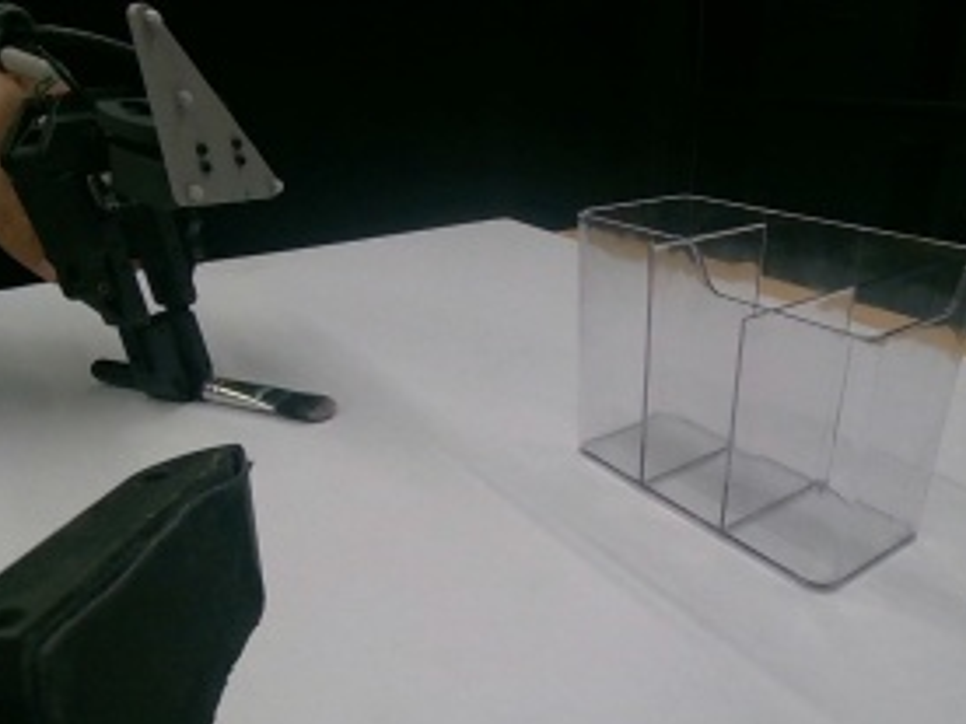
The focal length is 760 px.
width of the organizer near [778, 323]:
132 mm
depth reading for the organizer near [778, 323]:
222 mm
